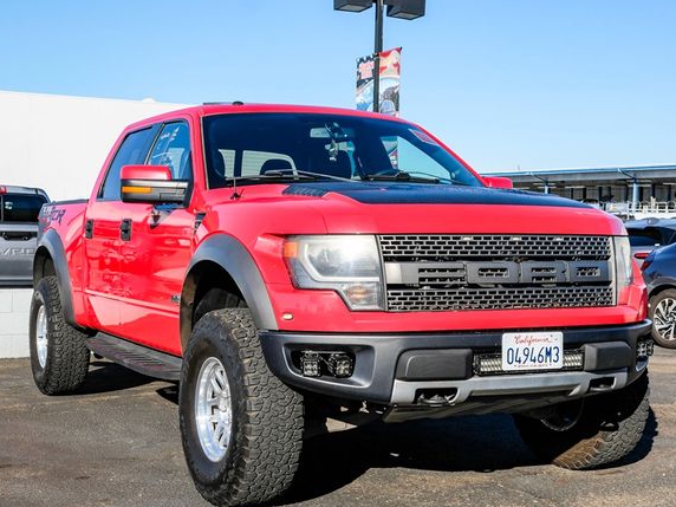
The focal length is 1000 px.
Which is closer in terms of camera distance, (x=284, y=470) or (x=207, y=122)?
(x=284, y=470)

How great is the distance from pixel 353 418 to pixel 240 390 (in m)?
0.59

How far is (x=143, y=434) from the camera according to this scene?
614 cm

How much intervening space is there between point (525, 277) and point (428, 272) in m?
0.48

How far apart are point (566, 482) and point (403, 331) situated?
5.16ft

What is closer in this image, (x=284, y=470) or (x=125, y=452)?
(x=284, y=470)

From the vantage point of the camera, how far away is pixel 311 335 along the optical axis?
4.11 m

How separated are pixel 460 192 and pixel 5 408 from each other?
393cm

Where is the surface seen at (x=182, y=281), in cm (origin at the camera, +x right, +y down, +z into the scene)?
(-81, 15, 517)

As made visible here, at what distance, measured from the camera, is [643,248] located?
537 inches

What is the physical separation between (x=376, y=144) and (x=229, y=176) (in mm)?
1026

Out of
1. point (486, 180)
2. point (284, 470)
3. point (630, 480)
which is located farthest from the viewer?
point (486, 180)

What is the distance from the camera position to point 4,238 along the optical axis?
10.4 m

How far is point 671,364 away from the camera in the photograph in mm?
9684

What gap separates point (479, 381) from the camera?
13.6ft

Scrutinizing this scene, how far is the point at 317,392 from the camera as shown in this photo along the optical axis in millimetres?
4234

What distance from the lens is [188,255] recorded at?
16.8 ft

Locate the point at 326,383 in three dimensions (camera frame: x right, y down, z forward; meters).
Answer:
(-0.05, 0.54, 4.12)

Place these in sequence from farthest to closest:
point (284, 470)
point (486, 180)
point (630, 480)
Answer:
1. point (486, 180)
2. point (630, 480)
3. point (284, 470)

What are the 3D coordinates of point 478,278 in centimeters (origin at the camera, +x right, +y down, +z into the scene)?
(60, 11, 428)

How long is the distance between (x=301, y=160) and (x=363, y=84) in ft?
33.8

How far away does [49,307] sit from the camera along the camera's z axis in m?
7.30
